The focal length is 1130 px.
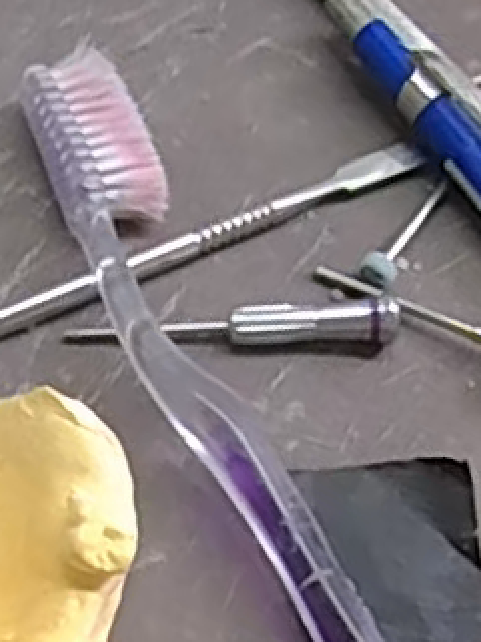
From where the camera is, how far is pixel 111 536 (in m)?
0.16

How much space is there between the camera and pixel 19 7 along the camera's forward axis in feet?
0.80

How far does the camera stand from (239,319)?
0.20 metres

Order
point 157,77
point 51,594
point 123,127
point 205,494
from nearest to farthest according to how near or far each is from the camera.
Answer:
point 51,594, point 205,494, point 123,127, point 157,77

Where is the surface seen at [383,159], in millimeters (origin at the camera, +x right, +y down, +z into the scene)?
(28, -31, 228)

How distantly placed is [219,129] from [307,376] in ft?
0.19

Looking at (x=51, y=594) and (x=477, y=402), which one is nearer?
(x=51, y=594)

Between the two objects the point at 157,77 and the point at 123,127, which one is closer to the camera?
the point at 123,127

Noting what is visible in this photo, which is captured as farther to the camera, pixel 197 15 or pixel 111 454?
pixel 197 15

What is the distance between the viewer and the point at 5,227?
0.21m

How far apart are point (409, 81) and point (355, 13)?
20mm

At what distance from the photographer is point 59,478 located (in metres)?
0.17

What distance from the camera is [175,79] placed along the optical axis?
23.8cm

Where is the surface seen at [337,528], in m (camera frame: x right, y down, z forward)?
(0.016, 0.035, 0.188)

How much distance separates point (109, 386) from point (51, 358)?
12 millimetres

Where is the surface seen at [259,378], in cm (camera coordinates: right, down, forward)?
(0.3, 1.0, 20.4)

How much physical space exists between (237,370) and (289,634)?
0.05 m

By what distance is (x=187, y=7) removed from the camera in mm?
248

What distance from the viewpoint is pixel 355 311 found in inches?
8.04

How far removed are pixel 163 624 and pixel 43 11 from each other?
13.4 centimetres

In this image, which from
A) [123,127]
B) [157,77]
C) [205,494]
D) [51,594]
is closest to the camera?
[51,594]

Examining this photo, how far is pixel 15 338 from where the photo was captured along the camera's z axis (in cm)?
20.3

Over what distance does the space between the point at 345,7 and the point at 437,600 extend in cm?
12.1
